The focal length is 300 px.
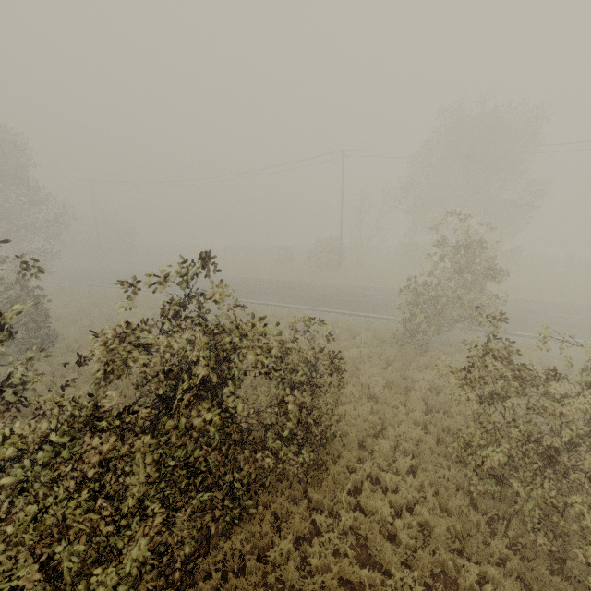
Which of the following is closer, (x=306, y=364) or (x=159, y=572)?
(x=159, y=572)

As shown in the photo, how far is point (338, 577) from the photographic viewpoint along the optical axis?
17.6ft

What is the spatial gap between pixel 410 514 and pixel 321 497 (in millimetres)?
2045

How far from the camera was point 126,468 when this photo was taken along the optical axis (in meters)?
3.65

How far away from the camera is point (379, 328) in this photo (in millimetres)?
15430

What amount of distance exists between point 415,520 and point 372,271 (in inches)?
1059

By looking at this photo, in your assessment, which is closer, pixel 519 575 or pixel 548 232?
pixel 519 575

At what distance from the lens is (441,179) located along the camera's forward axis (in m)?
24.2

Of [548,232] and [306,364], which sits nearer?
[306,364]

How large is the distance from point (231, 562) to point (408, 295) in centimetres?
1048

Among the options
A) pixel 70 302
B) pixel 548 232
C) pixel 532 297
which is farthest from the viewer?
pixel 548 232

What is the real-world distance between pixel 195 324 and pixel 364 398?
271 inches

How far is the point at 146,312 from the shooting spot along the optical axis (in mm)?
19703

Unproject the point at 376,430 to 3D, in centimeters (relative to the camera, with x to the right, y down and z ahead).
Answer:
(253, 423, 925)

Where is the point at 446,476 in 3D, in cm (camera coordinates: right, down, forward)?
(376, 452, 736)

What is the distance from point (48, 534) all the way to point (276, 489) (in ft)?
15.1

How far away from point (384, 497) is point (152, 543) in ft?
18.5

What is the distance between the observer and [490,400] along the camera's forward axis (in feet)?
21.3

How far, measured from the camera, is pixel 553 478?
529 centimetres

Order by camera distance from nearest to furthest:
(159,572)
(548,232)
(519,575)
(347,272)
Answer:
(159,572) < (519,575) < (347,272) < (548,232)

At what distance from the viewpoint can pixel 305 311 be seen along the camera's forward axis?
19.9 m

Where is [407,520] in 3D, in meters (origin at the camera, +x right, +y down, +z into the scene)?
(2.42, 4.84, 6.36)
